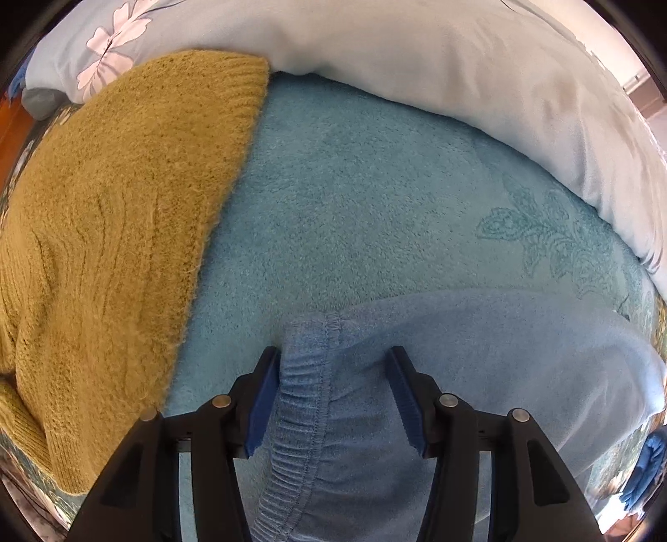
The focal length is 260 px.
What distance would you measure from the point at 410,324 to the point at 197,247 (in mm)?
108

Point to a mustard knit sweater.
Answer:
(108, 233)

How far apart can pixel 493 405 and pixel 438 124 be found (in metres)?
0.180

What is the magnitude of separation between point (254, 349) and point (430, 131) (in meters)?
0.165

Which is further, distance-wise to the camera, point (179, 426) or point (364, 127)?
point (364, 127)

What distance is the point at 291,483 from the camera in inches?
4.20

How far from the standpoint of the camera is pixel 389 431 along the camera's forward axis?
11.6cm

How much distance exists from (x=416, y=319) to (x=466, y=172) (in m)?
0.097

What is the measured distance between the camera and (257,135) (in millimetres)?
129

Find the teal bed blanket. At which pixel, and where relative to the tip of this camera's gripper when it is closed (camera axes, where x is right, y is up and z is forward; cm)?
(354, 200), offset (1.2, 7.9, -0.3)

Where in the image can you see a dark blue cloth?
(646, 463)

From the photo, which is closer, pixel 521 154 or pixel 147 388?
pixel 147 388

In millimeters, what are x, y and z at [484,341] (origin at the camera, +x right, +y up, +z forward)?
(85, -31, 122)

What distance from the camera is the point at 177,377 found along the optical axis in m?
0.114

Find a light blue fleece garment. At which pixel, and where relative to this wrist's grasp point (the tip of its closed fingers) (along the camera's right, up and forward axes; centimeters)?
(479,375), offset (8.3, -1.6, -1.1)

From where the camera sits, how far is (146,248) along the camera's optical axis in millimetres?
96

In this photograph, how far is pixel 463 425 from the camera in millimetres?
61

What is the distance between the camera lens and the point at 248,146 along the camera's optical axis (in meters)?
0.116

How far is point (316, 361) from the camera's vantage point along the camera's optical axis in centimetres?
11.3

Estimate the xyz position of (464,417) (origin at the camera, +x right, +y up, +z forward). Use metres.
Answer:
(0.041, -0.041, 0.064)

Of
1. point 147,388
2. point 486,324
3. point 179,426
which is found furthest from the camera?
point 486,324
